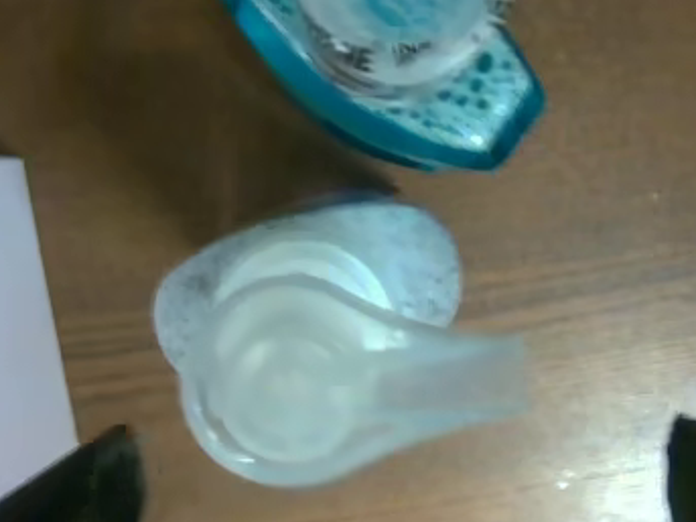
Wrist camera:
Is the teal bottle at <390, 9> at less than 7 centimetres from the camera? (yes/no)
No.
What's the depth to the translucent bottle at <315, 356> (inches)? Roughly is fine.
Approximately 4 inches.
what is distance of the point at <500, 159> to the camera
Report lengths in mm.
Approximately 139 millimetres.
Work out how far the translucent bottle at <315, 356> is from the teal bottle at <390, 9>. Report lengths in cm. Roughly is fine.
Approximately 6 centimetres.
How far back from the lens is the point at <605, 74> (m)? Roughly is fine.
Approximately 0.26 metres.
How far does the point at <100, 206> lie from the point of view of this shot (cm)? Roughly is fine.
Approximately 27 centimetres.
